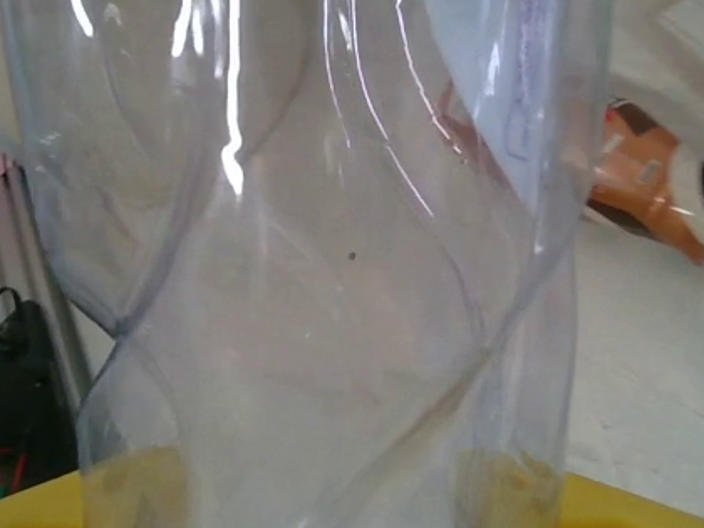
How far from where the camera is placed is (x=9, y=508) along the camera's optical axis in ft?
0.235

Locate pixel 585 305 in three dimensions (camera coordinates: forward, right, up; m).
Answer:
(0.308, 0.106, -0.019)

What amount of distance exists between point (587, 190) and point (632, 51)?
0.118 metres

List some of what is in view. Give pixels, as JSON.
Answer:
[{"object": "clear bottle", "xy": [317, 217]}]

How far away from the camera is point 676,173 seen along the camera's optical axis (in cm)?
27.2

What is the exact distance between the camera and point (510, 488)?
0.259 ft

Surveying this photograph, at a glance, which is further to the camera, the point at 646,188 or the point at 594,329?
the point at 594,329

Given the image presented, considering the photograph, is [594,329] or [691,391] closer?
[691,391]

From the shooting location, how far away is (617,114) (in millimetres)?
285

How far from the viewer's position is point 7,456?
0.431m

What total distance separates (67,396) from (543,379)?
322 mm

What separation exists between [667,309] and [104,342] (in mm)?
358

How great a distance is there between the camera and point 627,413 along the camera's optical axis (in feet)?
0.919

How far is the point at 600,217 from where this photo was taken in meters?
0.292

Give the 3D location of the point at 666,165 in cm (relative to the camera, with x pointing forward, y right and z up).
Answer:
(27.4, 12.7, 4.0)

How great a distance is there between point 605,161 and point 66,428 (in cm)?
36.6

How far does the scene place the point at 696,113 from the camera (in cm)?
32.5
